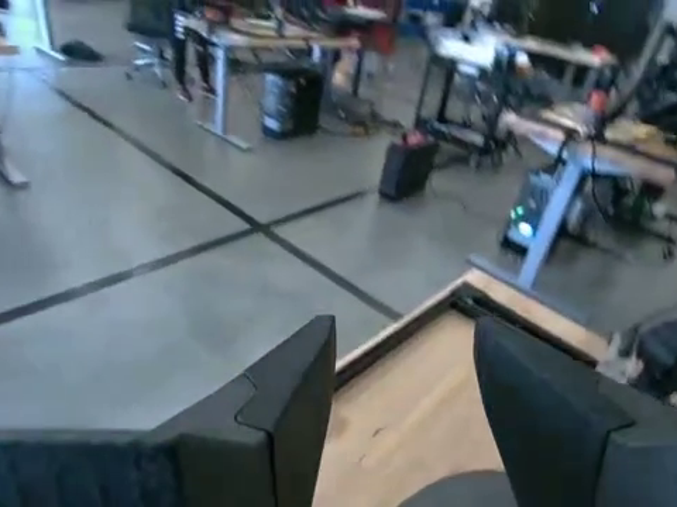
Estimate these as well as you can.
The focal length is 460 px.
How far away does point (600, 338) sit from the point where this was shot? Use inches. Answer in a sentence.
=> From where the picture was taken, point (600, 338) is about 35.1 inches away.
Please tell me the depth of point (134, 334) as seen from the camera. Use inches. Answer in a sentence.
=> The depth of point (134, 334) is 71.4 inches.
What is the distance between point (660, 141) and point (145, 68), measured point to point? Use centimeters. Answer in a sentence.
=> distance from point (660, 141) to point (145, 68) is roughly 468.1 centimeters
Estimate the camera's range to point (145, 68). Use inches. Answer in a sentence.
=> Relative to the camera, point (145, 68) sits at a depth of 190.1 inches.
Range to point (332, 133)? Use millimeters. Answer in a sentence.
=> Relative to the camera, point (332, 133) sits at a depth of 4325 millimeters.
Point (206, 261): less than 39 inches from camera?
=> no
